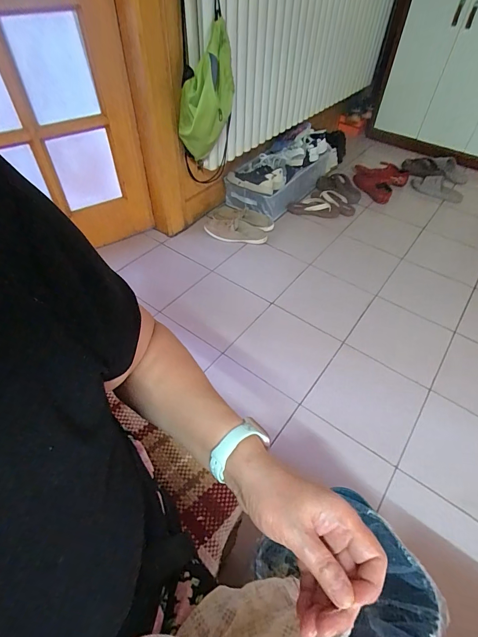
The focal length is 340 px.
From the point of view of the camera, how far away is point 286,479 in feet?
0.974

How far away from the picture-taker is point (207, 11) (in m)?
1.004

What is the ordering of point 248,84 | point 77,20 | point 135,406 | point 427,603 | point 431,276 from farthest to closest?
point 431,276 > point 248,84 > point 77,20 > point 427,603 > point 135,406

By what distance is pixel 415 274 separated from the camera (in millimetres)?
1475

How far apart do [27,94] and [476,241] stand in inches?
74.21

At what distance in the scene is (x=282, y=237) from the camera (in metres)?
1.536

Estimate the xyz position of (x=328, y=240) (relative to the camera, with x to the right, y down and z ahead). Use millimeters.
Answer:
(411, -357, 1561)

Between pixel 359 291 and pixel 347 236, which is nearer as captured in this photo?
pixel 359 291

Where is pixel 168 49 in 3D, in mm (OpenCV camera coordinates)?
(-222, -851, 1075)

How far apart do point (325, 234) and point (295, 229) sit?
0.459ft

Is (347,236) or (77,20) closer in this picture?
(77,20)

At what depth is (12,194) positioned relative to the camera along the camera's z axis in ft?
0.714

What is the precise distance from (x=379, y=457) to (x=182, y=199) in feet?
3.925

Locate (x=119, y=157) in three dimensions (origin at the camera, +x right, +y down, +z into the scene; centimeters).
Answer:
(-44.7, -60.3, 126.7)

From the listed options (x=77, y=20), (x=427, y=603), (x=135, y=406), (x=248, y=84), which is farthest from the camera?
(x=248, y=84)

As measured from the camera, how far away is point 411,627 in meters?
0.502

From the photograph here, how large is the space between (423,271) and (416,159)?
100.6 centimetres

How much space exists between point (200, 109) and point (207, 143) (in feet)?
0.428

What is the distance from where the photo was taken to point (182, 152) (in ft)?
4.279

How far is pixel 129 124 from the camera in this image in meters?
1.202

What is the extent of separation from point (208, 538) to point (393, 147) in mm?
2363

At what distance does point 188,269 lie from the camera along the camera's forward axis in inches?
57.48
